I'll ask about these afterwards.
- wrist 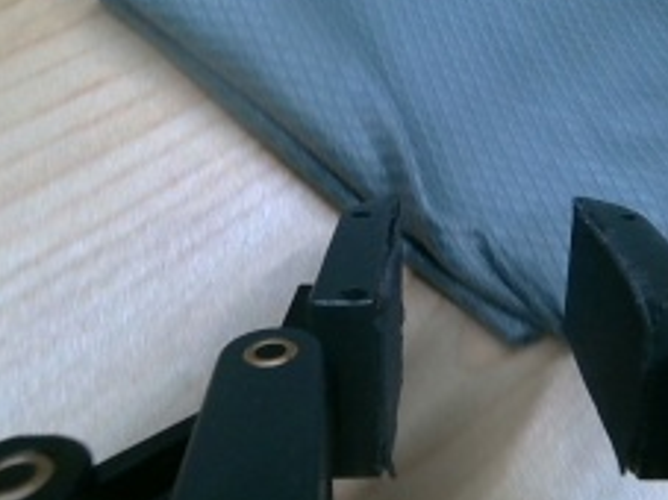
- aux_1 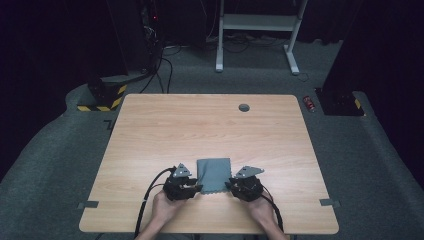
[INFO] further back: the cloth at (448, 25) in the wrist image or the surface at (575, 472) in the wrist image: the cloth at (448, 25) in the wrist image
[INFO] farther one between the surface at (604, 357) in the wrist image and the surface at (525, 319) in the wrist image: the surface at (525, 319) in the wrist image
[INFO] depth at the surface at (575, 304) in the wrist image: 88 millimetres
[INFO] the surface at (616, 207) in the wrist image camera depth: 85 millimetres
